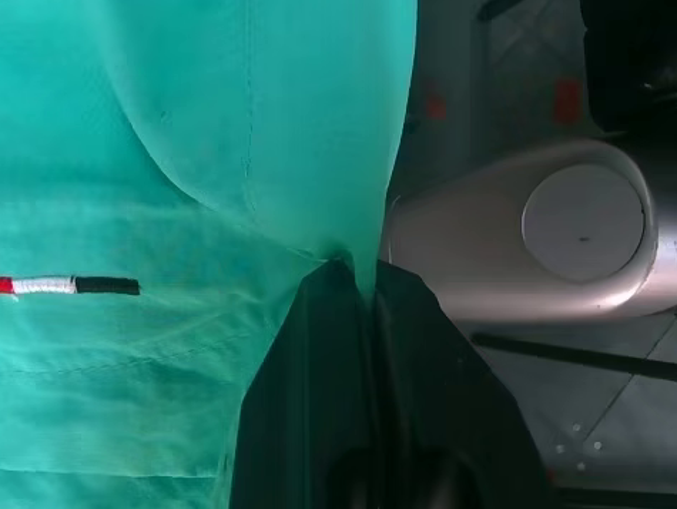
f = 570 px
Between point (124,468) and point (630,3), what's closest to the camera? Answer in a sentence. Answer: Point (124,468) is in front.
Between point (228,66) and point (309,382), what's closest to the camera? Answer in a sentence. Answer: Point (309,382) is in front.
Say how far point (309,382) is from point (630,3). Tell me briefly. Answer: Approximately 26.1 centimeters.
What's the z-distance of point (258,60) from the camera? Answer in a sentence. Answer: I'd say 10.0 centimeters.
